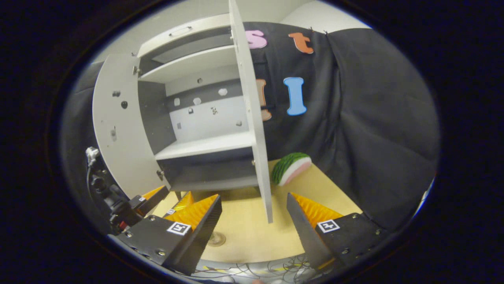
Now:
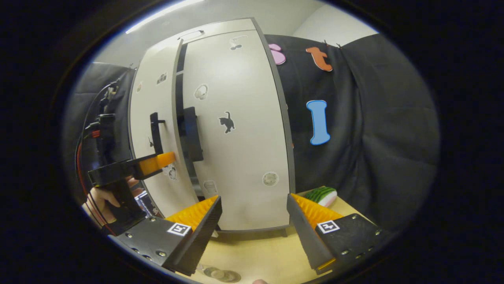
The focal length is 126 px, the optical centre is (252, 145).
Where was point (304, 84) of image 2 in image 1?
[283, 63]
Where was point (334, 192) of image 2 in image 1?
[307, 158]
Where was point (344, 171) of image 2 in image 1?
[321, 142]
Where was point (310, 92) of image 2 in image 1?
[288, 71]
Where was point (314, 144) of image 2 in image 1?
[291, 115]
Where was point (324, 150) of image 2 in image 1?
[300, 121]
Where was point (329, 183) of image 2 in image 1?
[306, 151]
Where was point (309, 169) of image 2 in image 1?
[286, 137]
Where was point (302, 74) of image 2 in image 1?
[282, 55]
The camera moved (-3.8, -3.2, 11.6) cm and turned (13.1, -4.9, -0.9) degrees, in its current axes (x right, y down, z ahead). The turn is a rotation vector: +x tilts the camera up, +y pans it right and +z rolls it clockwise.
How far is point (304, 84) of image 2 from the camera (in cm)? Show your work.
Same point in image 1: (283, 63)
Lens distortion: too large to triangulate
Depth ≈ 59.1 cm
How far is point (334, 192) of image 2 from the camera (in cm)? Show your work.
Same point in image 1: (307, 158)
Lens distortion: too large to triangulate
Depth ≈ 47.2 cm
